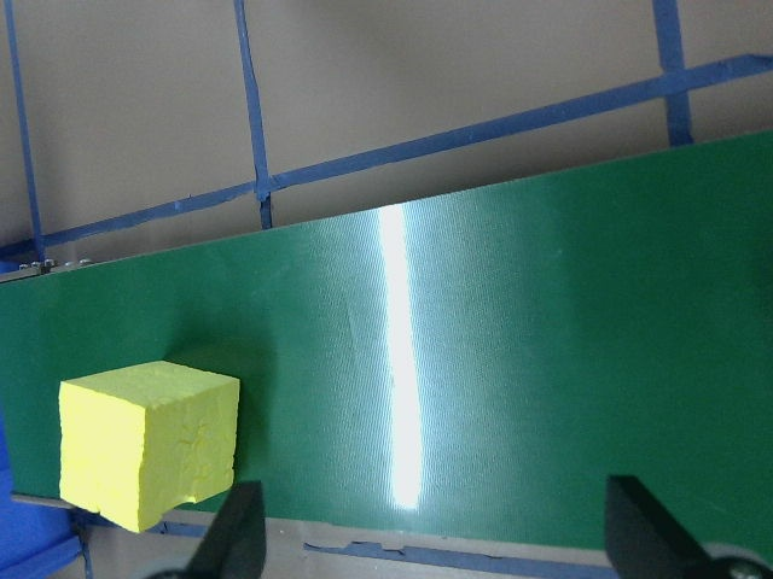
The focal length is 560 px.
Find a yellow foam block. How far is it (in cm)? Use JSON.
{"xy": [149, 428], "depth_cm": 24.9}
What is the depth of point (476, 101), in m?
0.30
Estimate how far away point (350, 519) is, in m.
0.27
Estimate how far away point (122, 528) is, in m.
0.46
